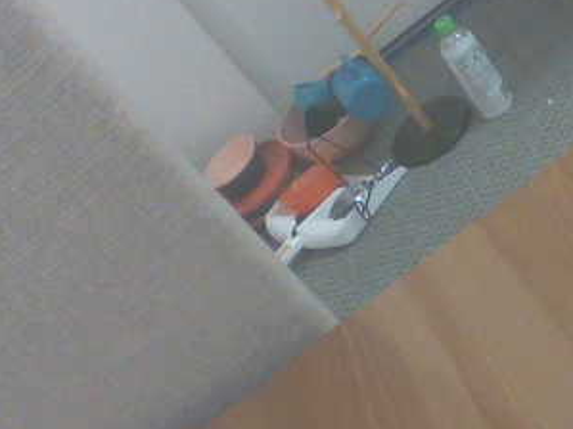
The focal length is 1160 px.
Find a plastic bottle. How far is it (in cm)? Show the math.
Position in the image: (460, 50)
Edges: (441, 18), (502, 114)
Span in the image = √((502 - 441)² + (114 - 18)²) = 114 px
True span ≈ 21.9 cm
Depth = focal length × true span / span in the image = 1160 × 21.9 / 114 = 222.8 cm
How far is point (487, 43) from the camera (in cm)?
247.2
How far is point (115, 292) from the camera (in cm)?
57.5
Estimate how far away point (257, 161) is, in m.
2.514
